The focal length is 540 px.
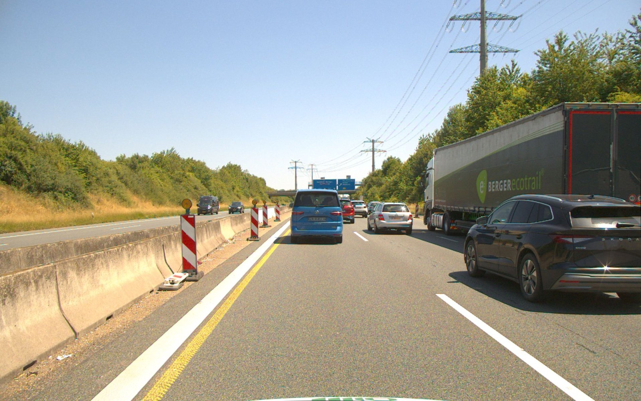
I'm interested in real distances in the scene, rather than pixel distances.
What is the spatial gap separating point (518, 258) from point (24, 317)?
715 centimetres

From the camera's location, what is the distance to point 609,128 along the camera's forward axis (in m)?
13.2

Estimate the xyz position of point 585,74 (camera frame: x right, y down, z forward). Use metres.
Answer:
(21.11, -9.55, 43.84)

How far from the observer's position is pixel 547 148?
48.3 feet

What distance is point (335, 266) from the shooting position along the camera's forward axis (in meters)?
12.6

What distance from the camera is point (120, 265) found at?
25.4ft

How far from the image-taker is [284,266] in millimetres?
12351

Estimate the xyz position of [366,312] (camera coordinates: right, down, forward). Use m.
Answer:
(0.56, 1.51, 7.40)

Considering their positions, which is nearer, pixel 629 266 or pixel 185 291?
pixel 629 266

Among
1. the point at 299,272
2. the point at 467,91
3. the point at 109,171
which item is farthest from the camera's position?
the point at 109,171

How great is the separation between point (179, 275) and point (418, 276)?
184 inches

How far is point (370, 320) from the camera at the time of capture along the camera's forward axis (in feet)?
22.9

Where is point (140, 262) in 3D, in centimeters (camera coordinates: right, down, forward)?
(-299, 100, 869)

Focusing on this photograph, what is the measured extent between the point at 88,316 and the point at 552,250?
6.17 metres

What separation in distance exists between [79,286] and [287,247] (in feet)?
38.3

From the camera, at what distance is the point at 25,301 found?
5040mm

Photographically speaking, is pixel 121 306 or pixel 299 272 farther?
pixel 299 272

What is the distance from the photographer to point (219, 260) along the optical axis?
1359cm

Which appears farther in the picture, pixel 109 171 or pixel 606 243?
pixel 109 171

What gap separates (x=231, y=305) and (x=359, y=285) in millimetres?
2730

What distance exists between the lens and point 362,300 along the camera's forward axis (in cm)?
823

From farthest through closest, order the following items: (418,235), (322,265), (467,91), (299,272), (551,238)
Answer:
(467,91) > (418,235) > (322,265) > (299,272) > (551,238)

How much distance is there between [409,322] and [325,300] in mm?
1922
